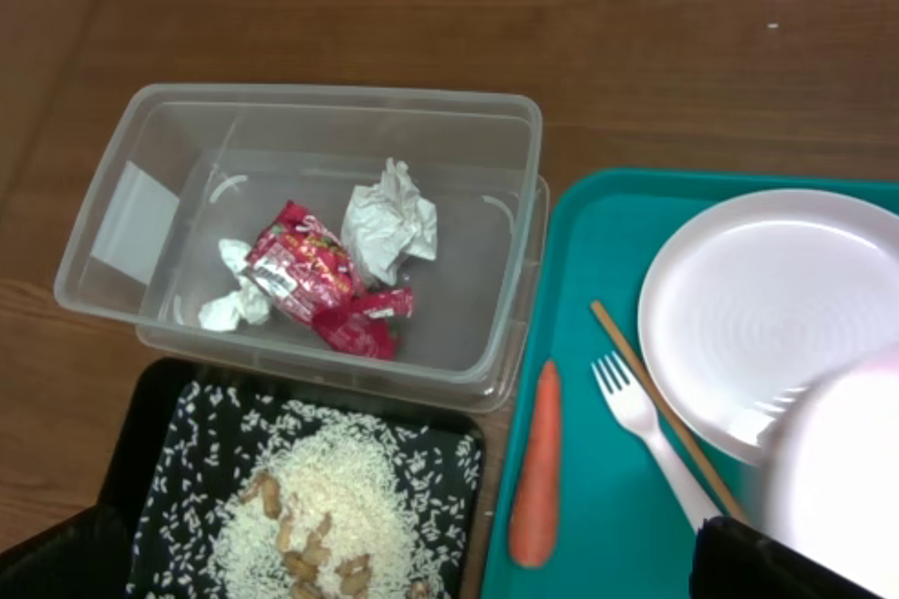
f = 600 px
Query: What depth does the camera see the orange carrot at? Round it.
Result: about 15 inches
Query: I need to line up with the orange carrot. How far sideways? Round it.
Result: right: 3 inches
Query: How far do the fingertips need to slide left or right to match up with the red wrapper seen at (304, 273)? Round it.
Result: left: 3 inches
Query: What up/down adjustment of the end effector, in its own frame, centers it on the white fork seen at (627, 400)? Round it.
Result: down: 5 inches
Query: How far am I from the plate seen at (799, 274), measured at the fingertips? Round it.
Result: about 15 inches
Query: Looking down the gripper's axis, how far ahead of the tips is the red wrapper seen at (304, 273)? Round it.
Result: about 13 inches
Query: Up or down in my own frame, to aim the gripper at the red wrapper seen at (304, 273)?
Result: down
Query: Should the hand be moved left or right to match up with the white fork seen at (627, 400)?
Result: right
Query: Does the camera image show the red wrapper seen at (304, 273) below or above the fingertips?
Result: above
